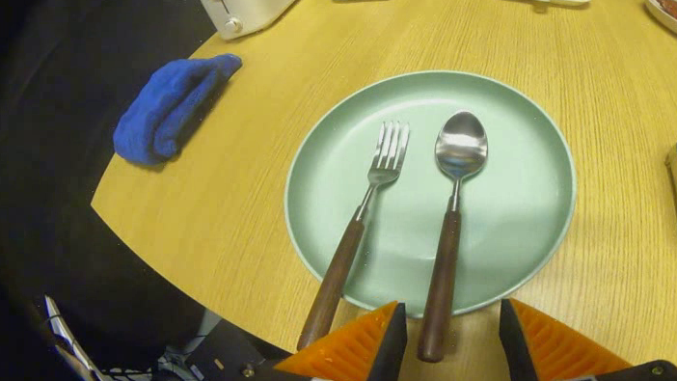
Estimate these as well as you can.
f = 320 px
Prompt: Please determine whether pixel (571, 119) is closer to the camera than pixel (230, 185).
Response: Yes.

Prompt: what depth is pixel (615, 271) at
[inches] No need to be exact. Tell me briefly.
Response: About 7 in from the camera.

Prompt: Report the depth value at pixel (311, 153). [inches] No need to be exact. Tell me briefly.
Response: Roughly 11 in.

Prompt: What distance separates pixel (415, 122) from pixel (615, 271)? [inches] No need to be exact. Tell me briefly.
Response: Roughly 9 in in a straight line.

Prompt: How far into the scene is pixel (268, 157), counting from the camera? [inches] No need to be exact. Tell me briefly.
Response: About 14 in.

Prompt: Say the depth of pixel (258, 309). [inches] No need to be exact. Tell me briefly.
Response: 11 in.

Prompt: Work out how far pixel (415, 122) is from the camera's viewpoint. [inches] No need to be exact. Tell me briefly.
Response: 11 in or so.

